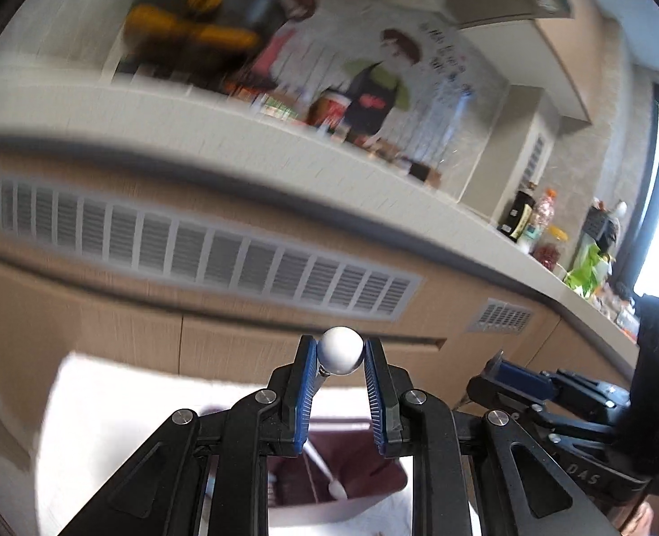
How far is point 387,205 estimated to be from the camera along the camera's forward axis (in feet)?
0.860

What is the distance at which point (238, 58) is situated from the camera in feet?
1.111

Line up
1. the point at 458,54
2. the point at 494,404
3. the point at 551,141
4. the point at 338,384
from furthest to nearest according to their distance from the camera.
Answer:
the point at 551,141 > the point at 458,54 > the point at 338,384 > the point at 494,404

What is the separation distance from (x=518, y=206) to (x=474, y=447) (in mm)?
1006

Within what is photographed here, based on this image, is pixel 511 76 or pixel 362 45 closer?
pixel 362 45

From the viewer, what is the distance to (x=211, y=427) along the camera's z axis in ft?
0.228

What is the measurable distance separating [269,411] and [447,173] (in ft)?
3.538

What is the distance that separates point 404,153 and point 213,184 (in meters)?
0.799

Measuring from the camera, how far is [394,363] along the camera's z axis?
17.59 inches

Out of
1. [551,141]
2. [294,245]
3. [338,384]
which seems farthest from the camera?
[551,141]

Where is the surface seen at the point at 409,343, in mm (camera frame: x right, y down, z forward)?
(136, 129, 448)

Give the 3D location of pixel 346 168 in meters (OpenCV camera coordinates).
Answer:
(0.014, -0.087, 0.231)

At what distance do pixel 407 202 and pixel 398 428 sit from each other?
0.771 ft

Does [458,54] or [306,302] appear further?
[458,54]

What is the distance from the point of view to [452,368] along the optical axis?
540mm

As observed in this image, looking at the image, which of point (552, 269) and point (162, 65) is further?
point (552, 269)

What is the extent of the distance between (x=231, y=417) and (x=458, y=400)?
2.649ft

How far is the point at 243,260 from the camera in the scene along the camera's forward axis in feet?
0.884

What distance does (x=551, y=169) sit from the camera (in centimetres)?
80.5

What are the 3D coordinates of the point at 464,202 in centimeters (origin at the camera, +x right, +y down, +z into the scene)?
(55.0, -27.1, 100.9)

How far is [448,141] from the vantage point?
0.884m

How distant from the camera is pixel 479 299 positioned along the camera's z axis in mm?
441

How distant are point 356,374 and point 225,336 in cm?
22.6
